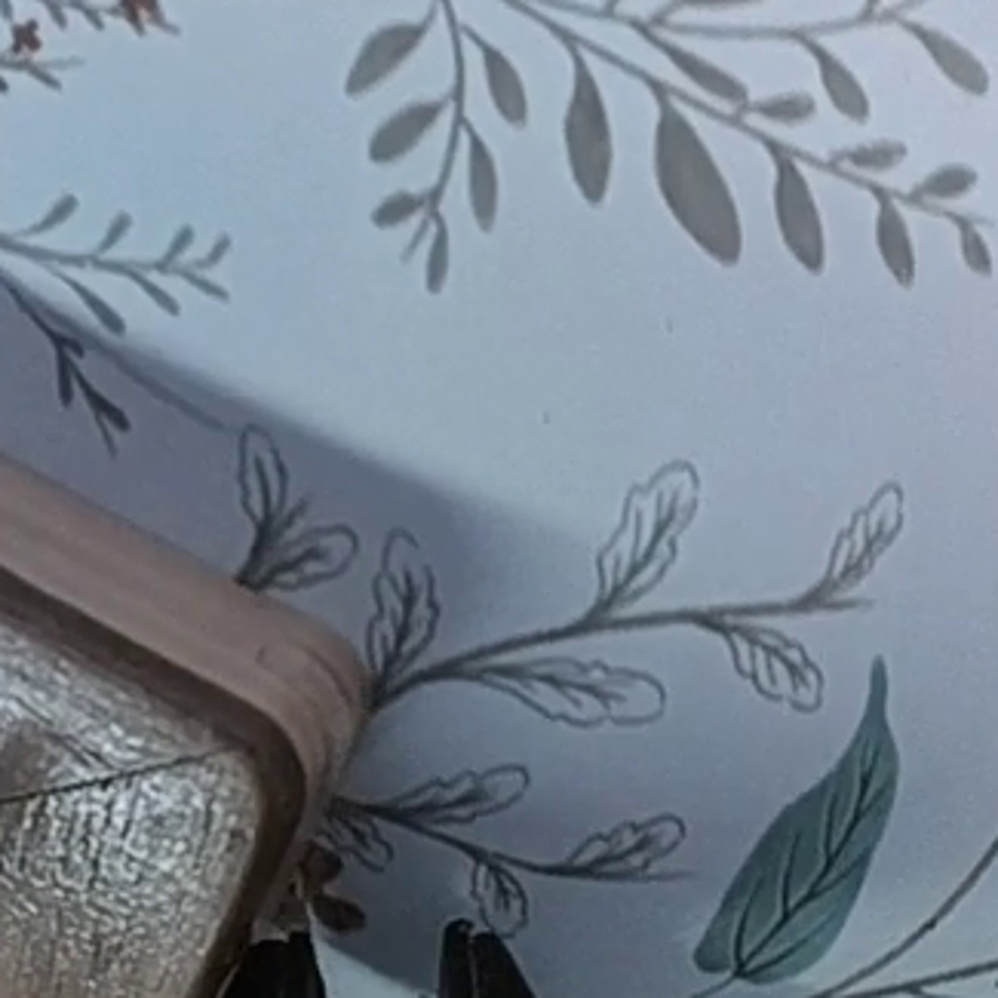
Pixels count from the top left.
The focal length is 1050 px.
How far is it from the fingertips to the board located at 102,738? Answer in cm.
3.9 cm, roughly.
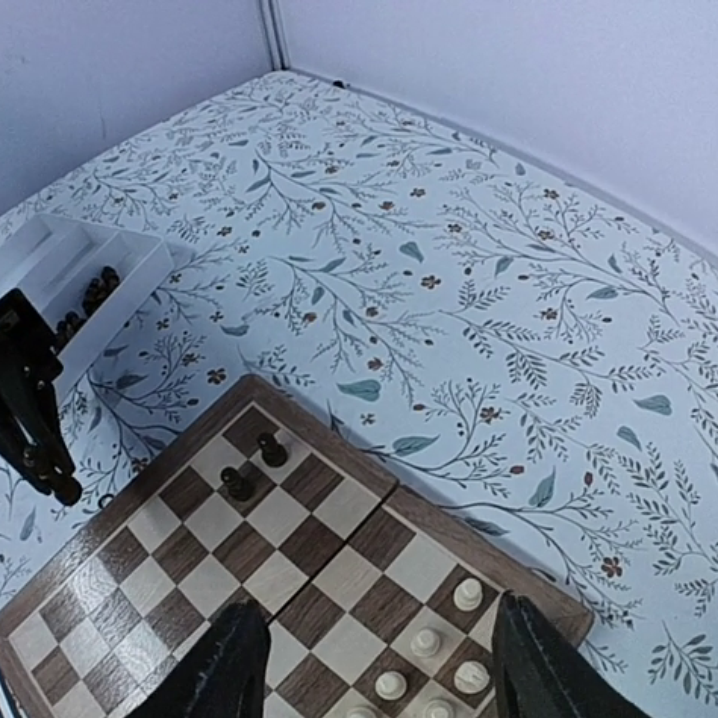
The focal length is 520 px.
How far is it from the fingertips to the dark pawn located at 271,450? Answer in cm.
23.1 cm, roughly.
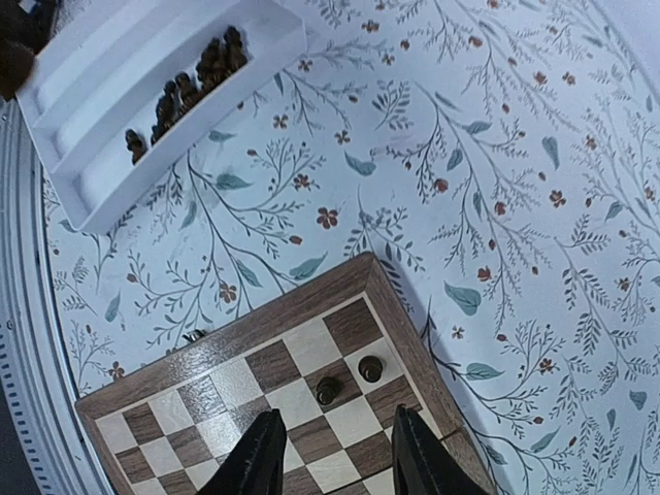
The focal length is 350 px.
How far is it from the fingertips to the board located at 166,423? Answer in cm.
19.9 cm, roughly.
